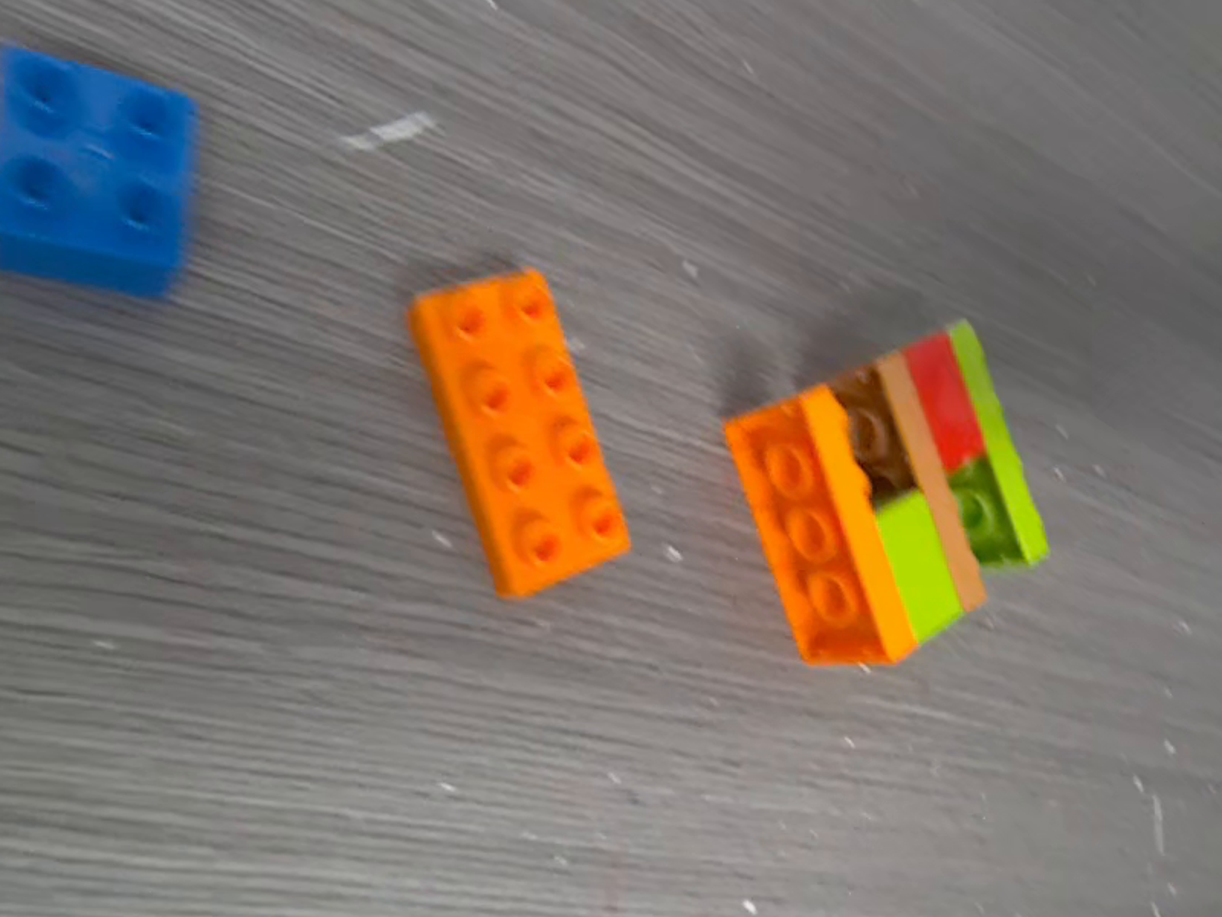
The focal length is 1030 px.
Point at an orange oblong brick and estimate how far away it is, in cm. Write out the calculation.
Position in the image: (488, 330)
Opposite edges: (472, 284), (567, 576)
Apparent size = √((567 - 472)² + (576 - 284)²) = 307 px
True size ≈ 6.3 cm
Depth = focal length × true size / apparent size = 1030 × 6.3 / 307 = 21.1 cm
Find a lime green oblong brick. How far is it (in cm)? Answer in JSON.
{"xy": [1007, 540], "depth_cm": 27.0}
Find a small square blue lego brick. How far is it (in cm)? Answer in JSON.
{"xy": [90, 158], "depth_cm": 18.0}
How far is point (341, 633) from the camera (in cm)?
21.2
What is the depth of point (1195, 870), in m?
0.348
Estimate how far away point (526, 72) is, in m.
0.254
